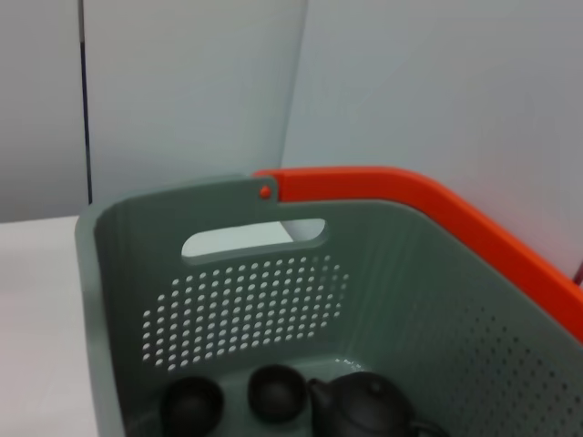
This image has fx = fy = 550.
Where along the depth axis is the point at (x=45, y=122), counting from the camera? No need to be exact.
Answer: 60 cm.
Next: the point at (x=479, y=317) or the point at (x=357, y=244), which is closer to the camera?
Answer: The point at (x=479, y=317).
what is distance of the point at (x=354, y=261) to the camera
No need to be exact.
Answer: 47 cm.
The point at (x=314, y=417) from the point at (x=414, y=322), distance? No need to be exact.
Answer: 11 cm.
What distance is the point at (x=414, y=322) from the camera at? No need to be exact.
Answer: 46 cm.
